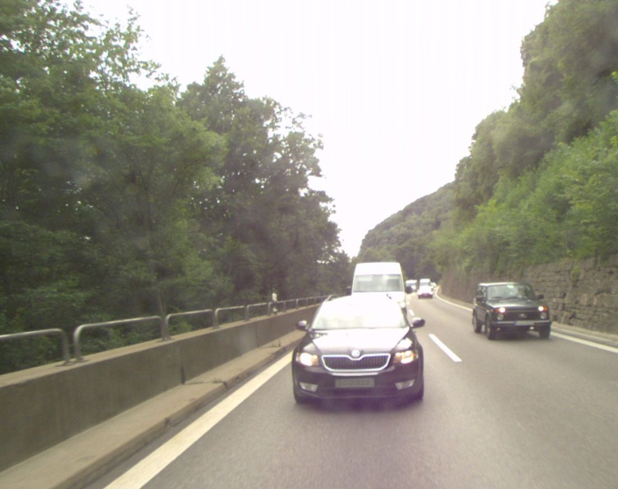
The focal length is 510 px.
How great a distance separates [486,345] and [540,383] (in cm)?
545

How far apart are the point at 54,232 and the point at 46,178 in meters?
4.80

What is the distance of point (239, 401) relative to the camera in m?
7.90

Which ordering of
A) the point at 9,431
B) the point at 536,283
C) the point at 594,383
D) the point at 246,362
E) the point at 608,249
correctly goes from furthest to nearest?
the point at 536,283 → the point at 608,249 → the point at 246,362 → the point at 594,383 → the point at 9,431

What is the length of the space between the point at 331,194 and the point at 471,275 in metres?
13.2

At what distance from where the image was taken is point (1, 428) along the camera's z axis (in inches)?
178

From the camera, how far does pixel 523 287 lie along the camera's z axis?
22.9 metres

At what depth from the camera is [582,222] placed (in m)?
17.3

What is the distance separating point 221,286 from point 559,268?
623 inches

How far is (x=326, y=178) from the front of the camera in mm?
45699

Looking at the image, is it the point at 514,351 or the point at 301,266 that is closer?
the point at 514,351

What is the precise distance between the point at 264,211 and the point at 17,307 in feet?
70.3

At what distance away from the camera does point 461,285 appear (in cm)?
4738

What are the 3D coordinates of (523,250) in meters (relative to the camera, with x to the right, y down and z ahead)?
(10.47, 0.31, 23.68)

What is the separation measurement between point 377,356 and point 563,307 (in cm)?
1241

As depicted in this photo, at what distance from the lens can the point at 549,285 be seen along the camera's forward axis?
18990 mm

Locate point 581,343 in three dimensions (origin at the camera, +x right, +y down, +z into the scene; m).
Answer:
(7.44, 2.67, 12.88)

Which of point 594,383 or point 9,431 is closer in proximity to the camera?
point 9,431

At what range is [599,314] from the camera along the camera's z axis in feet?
45.1

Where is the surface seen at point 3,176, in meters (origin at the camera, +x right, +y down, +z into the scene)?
(-8.00, -1.72, 15.13)

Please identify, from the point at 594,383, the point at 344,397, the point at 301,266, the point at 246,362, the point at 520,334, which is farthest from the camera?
the point at 301,266

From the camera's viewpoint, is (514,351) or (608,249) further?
(608,249)

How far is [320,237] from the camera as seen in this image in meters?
47.7
